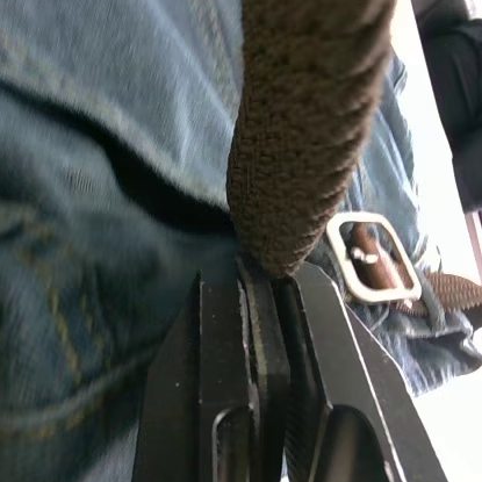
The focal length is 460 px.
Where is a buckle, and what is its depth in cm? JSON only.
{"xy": [378, 280], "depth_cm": 16.1}
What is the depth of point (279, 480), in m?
0.066
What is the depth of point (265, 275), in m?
0.079
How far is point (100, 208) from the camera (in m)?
0.091
